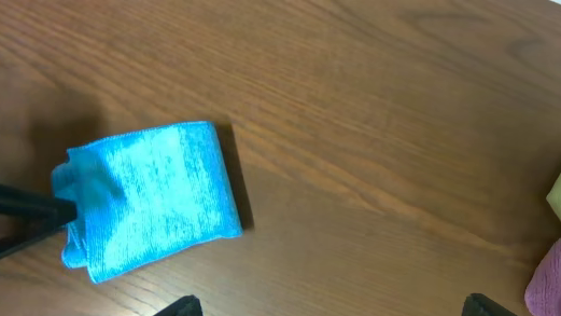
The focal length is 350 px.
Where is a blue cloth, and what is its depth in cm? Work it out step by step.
Pixel: (142, 179)
Endpoints: (122, 134), (156, 260)
Size in the image = √((156 - 122)² + (260 - 134)²) = 131 px
Physical size ≈ 12.0 cm
Depth = focal length × physical size / size in the image = 350 × 12.0 / 131 = 32.1 cm
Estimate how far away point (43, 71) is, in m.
0.376
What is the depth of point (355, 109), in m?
0.396
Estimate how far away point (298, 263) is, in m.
0.354
